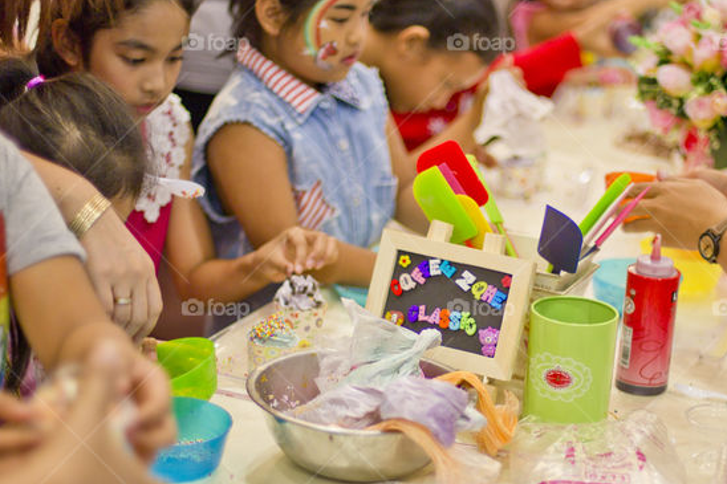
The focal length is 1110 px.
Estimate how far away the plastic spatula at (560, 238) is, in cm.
166.1
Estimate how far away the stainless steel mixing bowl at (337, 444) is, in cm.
138.3
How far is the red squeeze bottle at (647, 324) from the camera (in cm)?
169.8
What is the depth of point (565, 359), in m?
1.560
